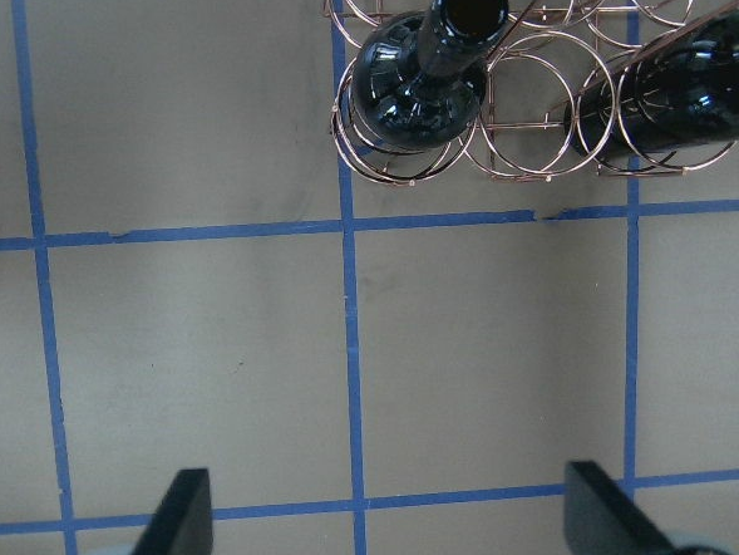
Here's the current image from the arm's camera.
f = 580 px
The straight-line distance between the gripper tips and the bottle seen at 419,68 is 184 mm.
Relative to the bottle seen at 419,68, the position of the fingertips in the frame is lower.
